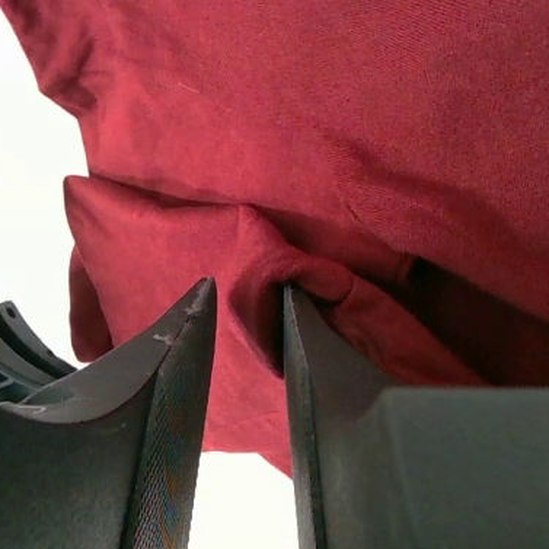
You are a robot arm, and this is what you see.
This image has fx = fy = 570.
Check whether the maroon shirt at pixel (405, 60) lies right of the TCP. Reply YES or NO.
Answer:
YES.
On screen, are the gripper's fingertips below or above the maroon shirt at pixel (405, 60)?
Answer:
Below.
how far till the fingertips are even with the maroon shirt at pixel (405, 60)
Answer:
0.030m.
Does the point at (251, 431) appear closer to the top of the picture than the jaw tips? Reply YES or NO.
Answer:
NO.
